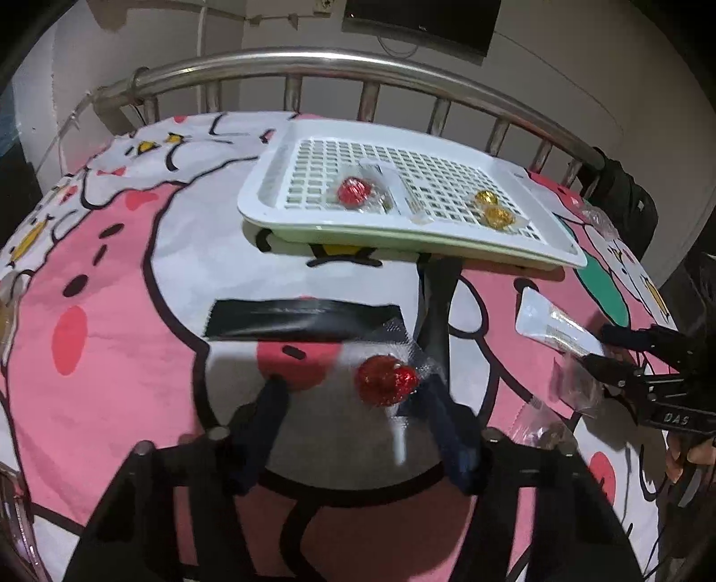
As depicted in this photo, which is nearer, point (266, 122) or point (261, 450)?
point (261, 450)

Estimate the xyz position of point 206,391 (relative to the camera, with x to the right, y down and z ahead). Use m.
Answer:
(-0.071, 0.040, 0.116)

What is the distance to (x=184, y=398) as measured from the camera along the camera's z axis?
0.363ft

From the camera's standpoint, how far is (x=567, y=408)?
13.8 cm

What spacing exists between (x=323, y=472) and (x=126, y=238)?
216mm

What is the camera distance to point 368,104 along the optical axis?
1.278 feet

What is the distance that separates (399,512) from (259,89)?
0.558 metres

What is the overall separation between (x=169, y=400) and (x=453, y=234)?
0.613 feet

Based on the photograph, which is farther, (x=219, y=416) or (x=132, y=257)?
(x=132, y=257)

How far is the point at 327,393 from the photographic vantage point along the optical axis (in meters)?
0.127

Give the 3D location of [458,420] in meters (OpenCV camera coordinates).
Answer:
(0.036, 0.038, 0.084)

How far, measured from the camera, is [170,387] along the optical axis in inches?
4.40

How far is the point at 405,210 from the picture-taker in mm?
198

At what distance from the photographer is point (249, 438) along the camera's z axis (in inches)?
2.94

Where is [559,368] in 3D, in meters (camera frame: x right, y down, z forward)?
(0.151, 0.043, 0.157)

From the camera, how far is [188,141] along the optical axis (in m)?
0.265

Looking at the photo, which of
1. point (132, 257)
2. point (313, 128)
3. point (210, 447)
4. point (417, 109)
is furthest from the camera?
point (417, 109)

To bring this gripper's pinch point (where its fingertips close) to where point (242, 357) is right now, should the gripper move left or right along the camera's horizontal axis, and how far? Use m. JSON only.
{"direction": "left", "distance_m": 0.056}

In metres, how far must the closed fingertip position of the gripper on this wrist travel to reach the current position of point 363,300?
0.054

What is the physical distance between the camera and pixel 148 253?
0.499 feet

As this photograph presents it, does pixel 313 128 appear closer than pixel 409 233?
No

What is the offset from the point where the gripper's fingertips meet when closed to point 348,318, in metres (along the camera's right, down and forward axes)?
(-0.002, -0.029, 0.013)

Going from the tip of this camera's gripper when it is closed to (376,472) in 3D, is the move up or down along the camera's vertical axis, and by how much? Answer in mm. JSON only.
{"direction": "down", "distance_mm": 37}

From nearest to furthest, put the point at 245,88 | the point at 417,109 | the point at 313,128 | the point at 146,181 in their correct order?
the point at 146,181 → the point at 313,128 → the point at 245,88 → the point at 417,109

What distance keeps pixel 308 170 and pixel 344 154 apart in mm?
66

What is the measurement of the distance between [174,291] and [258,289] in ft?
0.180

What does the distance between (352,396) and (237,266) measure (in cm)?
10.7
